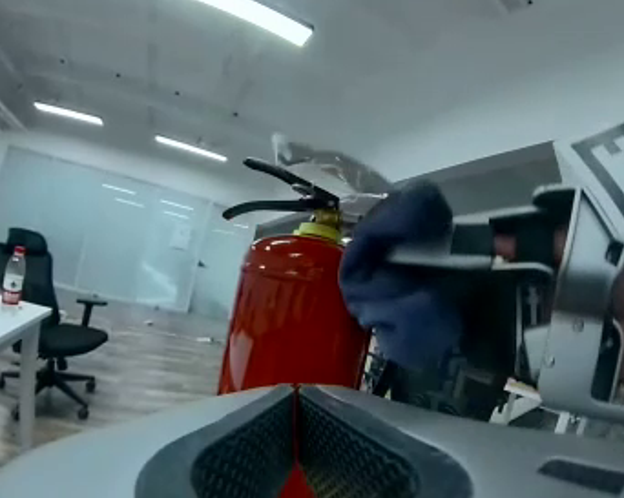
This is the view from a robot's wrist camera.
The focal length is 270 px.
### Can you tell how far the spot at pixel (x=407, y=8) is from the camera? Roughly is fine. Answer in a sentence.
Its depth is about 7ft.

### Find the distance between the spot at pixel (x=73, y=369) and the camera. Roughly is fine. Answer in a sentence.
It's roughly 5ft from the lens.

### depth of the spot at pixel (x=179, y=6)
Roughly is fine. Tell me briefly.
About 8ft from the camera.

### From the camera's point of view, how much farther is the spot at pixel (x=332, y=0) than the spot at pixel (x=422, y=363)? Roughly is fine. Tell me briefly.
by 7ft

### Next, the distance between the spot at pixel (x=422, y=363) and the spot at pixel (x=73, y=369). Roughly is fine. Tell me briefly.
~9ft

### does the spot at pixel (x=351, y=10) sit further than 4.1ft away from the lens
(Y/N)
Y

